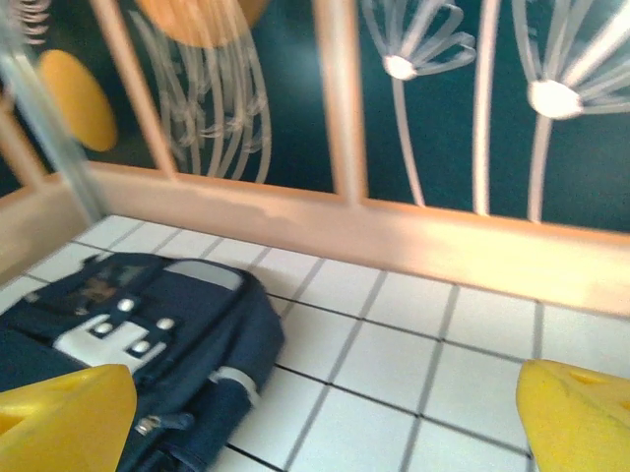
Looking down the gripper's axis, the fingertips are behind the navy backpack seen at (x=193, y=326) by 257 mm.
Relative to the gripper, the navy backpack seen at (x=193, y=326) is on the left.
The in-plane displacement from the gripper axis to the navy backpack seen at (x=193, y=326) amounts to 131 mm to the left and 192 mm down.
